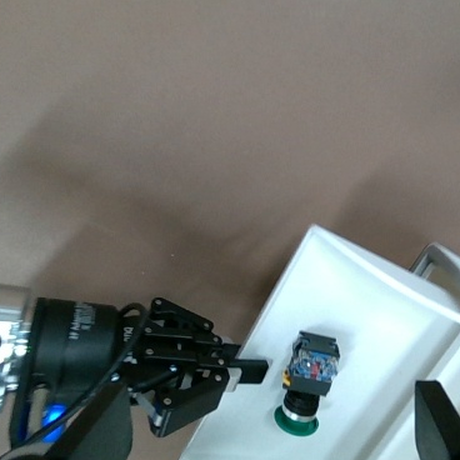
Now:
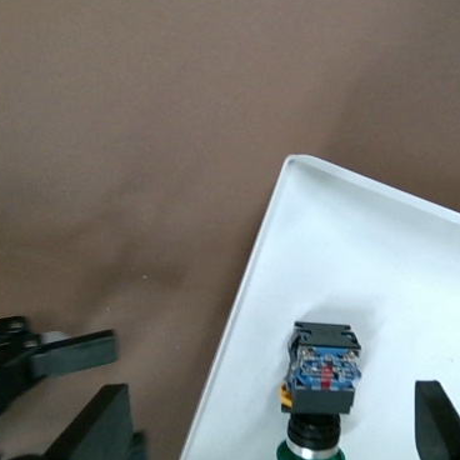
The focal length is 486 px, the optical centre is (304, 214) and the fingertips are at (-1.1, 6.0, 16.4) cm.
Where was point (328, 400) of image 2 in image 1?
[313, 386]
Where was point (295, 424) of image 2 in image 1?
[289, 397]
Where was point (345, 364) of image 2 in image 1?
[328, 365]
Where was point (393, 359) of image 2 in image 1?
[355, 363]
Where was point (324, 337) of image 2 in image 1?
[317, 345]
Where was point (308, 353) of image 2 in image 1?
[305, 354]
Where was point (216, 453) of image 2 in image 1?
[233, 406]
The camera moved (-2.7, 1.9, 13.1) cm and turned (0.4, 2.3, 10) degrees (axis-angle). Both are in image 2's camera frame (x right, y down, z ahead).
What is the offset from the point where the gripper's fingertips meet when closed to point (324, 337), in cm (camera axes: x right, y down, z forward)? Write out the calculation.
In image 1: (317, 345)
Lens distortion: small
With the camera's turn undone = (317, 345) rotated by (-0.4, -2.3, -10) degrees = (320, 346)
Shift in y = 346 - 337 = 9 px, too small to triangulate
Depth ~ 25.6 cm
Right of the camera = (x - centre x) * depth / focal length = (324 - 304) * 25.6 / 486 = 1.1 cm
Down from the camera = (y - centre y) * depth / focal length = (337 - 214) * 25.6 / 486 = 6.5 cm
Offset = (right, down, depth) - fingertips = (1.1, 6.5, 25.6) - (-1.1, 6.0, 16.4) = (2.2, 0.5, 9.2) cm
Between the fingers? no
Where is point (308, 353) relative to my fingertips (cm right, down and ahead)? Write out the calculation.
In image 1: (305, 354)
Lens distortion: small
With the camera's turn undone = (305, 354) rotated by (-0.4, -2.3, -10) degrees = (310, 357)
Shift in y = 357 - 353 = 4 px, too small to triangulate
Depth ~ 24.6 cm
Right of the camera = (x - centre x) * depth / focal length = (308 - 304) * 24.6 / 486 = 0.2 cm
Down from the camera = (y - centre y) * depth / focal length = (353 - 214) * 24.6 / 486 = 7.0 cm
Offset = (right, down, depth) - fingertips = (0.2, 7.0, 24.6) - (-1.1, 6.0, 16.4) = (1.3, 1.0, 8.2) cm
Between the fingers? no
